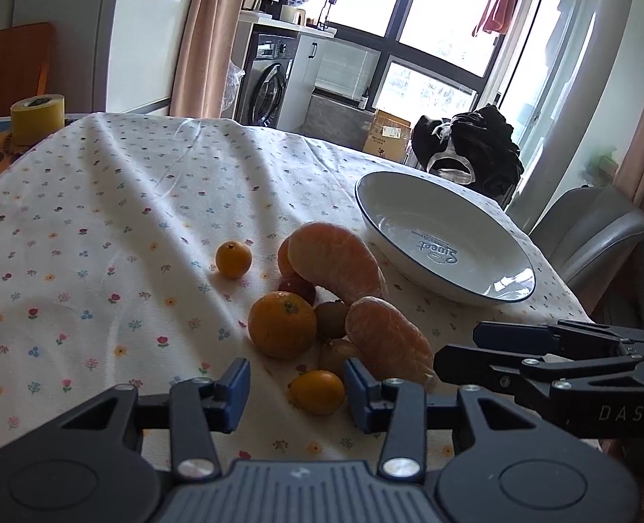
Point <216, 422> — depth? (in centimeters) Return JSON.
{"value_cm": 9.0}

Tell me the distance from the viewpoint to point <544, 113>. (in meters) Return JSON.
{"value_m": 1.241}

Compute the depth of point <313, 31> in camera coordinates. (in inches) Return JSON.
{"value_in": 73.8}

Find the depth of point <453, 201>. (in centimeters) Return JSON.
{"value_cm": 40.2}

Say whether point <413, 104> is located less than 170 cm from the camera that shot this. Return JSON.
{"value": false}

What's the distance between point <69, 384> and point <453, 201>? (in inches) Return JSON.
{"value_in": 16.3}

